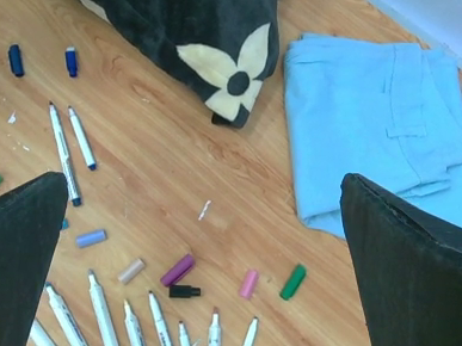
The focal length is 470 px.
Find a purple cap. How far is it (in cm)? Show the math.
Pixel: (182, 269)
Edges: (164, 284), (192, 258)
Size in the image = sqrt((192 - 164)**2 + (284 - 258)**2) = 38 px
True size ~ 4.0 cm
Distance from the camera = focal length * true size / size in the image = 470 * 4.0 / 38 = 49.5 cm
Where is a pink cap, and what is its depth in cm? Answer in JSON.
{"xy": [251, 280], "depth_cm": 51.3}
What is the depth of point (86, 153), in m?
0.542
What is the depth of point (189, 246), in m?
0.525
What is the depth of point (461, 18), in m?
0.656
